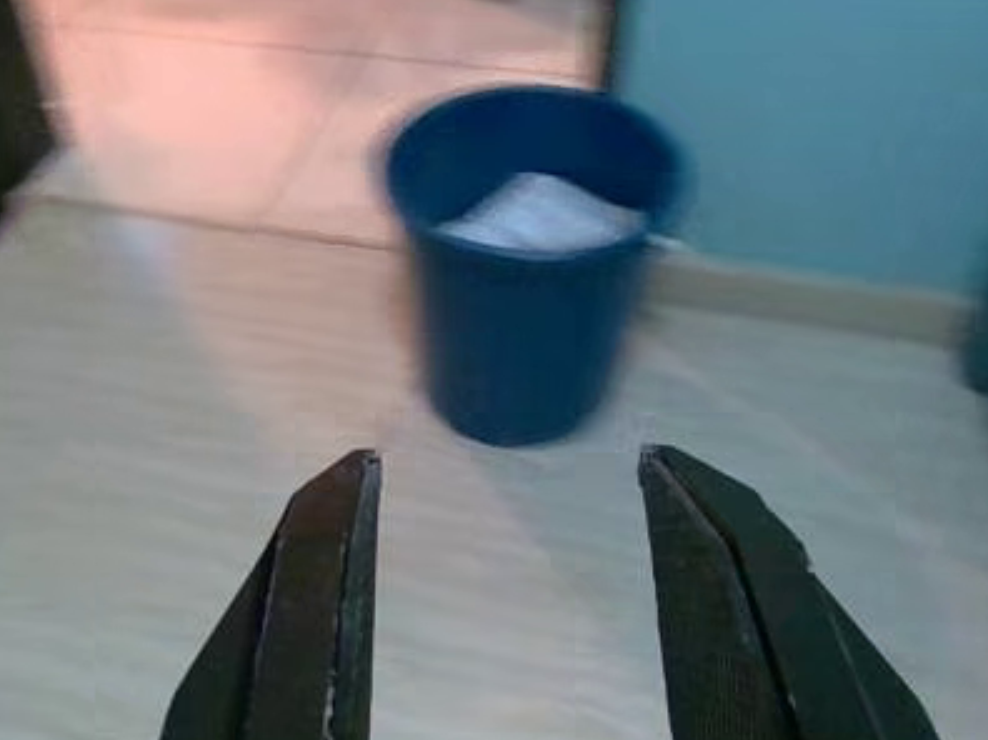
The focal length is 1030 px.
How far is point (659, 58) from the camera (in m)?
1.016
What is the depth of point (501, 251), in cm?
84.0
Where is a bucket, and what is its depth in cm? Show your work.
Position in the image: (531, 271)
Edges: (420, 285), (650, 239)
Apparent size = sqrt((650 - 420)^2 + (285 - 239)^2) = 235 px
Real size ≈ 20.1 cm
Depth = focal length * real size / apparent size = 1030 * 20.1 / 235 = 88.1 cm
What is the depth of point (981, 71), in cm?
94.4
